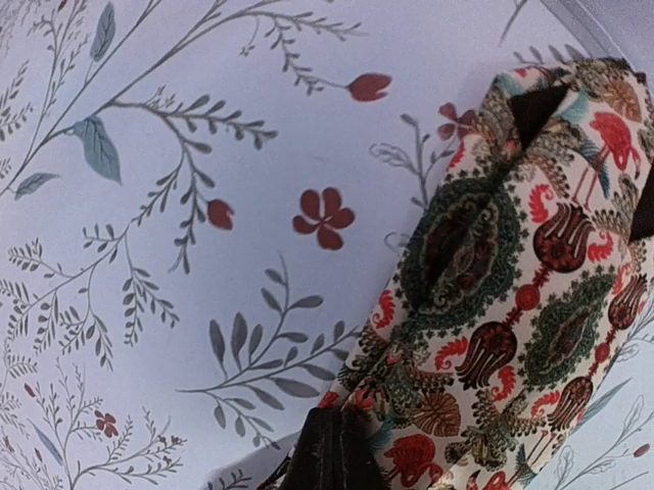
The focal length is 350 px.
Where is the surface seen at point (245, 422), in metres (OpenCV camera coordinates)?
(-0.027, 0.059, 0.102)

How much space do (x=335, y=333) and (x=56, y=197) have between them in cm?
12.4

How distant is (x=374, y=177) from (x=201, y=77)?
65mm

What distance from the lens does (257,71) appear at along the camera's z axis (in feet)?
0.32

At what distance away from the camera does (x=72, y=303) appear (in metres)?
0.11

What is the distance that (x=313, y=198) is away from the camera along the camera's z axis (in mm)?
95

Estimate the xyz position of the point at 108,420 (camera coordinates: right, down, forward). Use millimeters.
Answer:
(-93, 75, 114)

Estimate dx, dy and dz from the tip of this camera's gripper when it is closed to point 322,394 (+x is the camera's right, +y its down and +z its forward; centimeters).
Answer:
(-0.3, -0.7, 0.4)

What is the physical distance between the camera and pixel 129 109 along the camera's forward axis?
105 mm

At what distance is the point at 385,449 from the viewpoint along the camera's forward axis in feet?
0.27

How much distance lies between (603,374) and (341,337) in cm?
7.5

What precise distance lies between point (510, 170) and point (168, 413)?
13.3 centimetres

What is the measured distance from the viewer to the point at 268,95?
96 millimetres

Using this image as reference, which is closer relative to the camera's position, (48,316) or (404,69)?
(404,69)

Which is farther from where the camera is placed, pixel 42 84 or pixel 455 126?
pixel 42 84

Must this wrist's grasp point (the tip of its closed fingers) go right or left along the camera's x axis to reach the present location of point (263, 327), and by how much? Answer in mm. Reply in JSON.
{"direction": "left", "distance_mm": 21}

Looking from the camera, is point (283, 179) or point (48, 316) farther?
point (48, 316)

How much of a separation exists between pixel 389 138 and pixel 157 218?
0.250ft

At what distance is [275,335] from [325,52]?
85mm

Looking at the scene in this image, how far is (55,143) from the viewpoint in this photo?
11.3cm

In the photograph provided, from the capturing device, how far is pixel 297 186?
0.315ft

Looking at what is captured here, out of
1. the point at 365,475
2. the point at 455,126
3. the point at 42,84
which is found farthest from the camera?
the point at 42,84

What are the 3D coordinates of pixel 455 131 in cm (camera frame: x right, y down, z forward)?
(3.5, -3.0, 8.8)

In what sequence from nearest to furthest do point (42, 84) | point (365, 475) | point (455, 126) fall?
1. point (365, 475)
2. point (455, 126)
3. point (42, 84)

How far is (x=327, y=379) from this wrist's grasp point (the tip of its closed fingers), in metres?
0.01

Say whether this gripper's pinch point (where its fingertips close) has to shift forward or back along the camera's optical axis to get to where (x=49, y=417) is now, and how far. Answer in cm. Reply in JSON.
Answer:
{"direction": "forward", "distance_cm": 2.9}

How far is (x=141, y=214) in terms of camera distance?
0.345 ft
